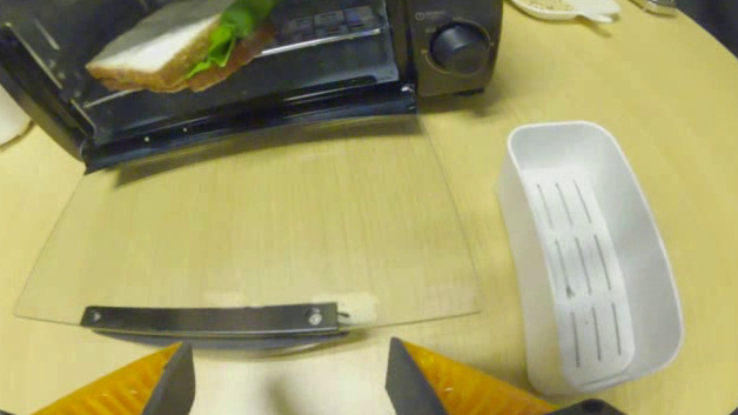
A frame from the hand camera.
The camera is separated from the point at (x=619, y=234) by 202mm.
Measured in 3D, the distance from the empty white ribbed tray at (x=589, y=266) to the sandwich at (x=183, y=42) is 305mm.
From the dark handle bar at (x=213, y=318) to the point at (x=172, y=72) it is 179mm.
